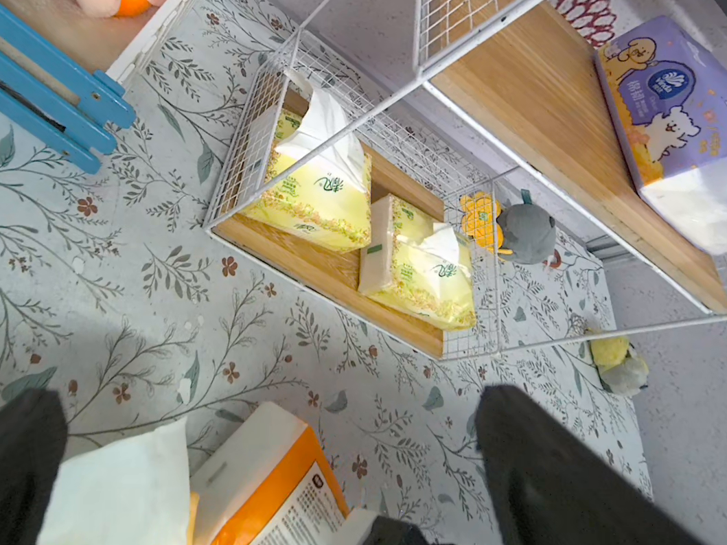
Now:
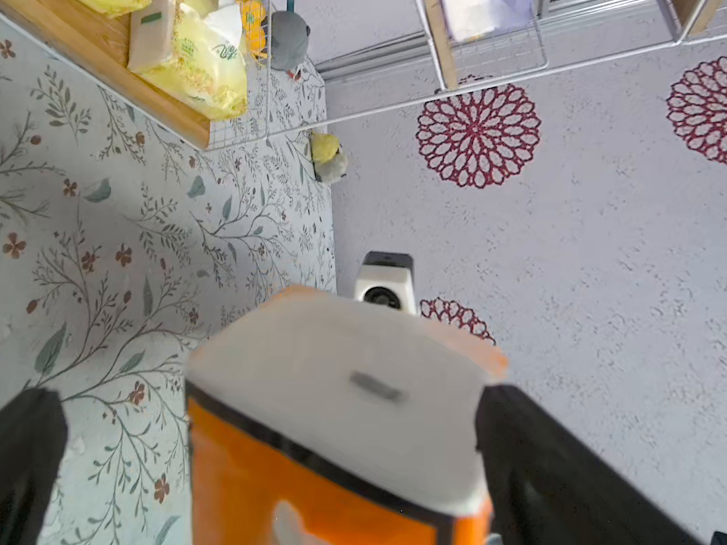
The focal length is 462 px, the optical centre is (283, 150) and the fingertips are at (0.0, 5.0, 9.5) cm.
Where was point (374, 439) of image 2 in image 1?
out of view
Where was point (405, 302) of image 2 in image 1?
out of view
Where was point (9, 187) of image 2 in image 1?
[270, 398]
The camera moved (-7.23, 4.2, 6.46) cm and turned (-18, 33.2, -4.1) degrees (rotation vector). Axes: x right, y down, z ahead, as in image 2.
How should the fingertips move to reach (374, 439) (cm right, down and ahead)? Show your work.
Same point in image 1: out of view, so can't triangulate
Depth: about 12.8 cm
Right of the camera: about 2.6 cm
Down from the camera: about 7.5 cm
Offset = (right, down, depth) - fingertips = (2.6, 7.5, 12.8) - (0.0, 5.0, 9.5) = (2.6, 2.5, 3.3) cm
Would the fingertips close on that exact spot? no
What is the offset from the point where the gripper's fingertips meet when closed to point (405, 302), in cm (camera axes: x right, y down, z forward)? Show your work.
Same point in image 1: out of view, so can't triangulate
Depth: about 27.2 cm
Right of the camera: about 7.2 cm
Down from the camera: about 8.4 cm
Offset = (right, down, depth) - fingertips = (7.2, 8.4, 27.2) - (0.0, 5.0, 9.5) = (7.2, 3.4, 17.7) cm
Would the fingertips close on that exact spot? no
